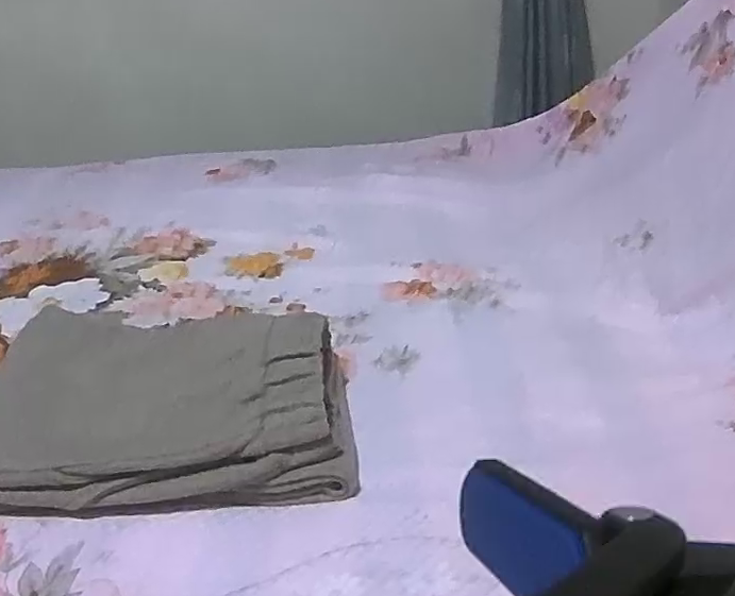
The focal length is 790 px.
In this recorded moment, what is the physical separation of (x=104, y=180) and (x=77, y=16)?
939 mm

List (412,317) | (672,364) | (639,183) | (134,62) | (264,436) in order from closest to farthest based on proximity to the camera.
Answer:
(264,436) < (672,364) < (412,317) < (639,183) < (134,62)

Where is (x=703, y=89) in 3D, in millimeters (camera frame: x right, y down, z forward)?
(413, -241, 869)

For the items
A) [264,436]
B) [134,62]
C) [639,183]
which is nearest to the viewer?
[264,436]

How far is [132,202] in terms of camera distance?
119.5cm

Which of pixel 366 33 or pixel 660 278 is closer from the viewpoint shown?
pixel 660 278

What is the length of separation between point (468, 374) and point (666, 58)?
56.1cm

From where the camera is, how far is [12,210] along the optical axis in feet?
3.921

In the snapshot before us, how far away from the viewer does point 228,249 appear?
98.5 cm

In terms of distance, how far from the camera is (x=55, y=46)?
201.4cm

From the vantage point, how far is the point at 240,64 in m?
2.097

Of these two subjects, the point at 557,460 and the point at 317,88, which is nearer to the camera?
the point at 557,460

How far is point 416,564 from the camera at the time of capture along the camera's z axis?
0.480 m

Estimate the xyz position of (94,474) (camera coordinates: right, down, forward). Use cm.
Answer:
(-18.1, 12.1, 50.1)

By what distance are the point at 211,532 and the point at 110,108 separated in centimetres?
184.0

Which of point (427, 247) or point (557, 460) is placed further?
point (427, 247)

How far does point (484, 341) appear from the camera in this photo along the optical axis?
74.4 cm

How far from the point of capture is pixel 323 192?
117.2 centimetres

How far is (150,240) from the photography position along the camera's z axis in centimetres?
102.6

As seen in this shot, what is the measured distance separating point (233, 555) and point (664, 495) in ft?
1.000

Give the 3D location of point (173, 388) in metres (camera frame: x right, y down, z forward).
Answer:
(-0.149, 0.071, 0.597)

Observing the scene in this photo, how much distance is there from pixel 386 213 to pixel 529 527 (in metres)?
0.986

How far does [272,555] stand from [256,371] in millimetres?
161
